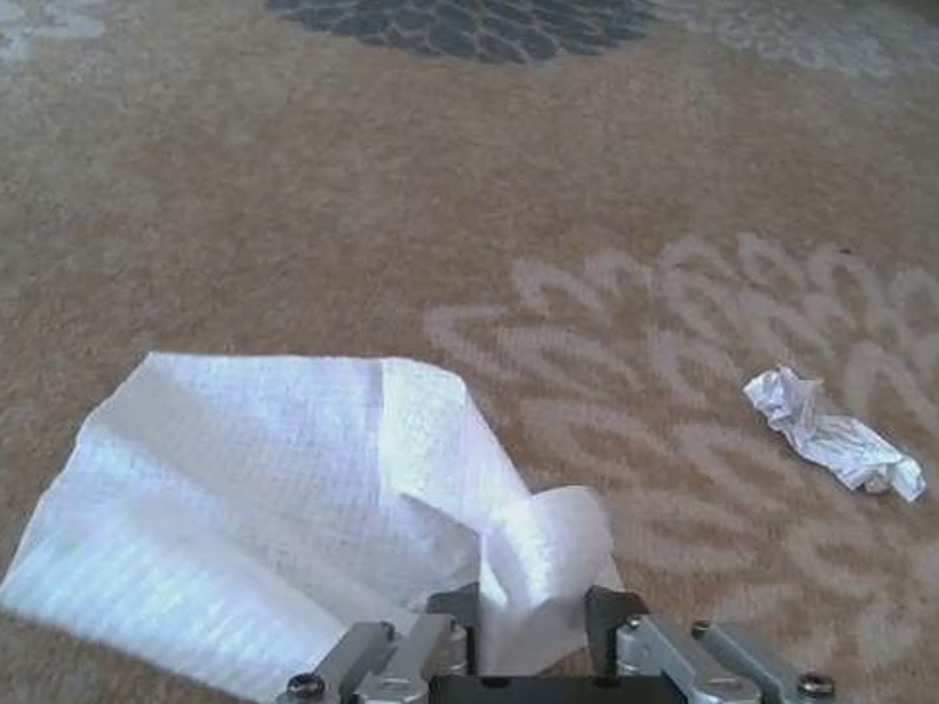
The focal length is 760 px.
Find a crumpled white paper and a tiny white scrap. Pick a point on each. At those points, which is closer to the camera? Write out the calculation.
Crumpled white paper: pixel (300, 508), depth ≈ 23.4 cm
Tiny white scrap: pixel (832, 435), depth ≈ 30.1 cm
Compare the depths: 23.4 < 30.1
Answer: crumpled white paper
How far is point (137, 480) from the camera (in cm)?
22.0
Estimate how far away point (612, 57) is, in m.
0.567
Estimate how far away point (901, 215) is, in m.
0.459
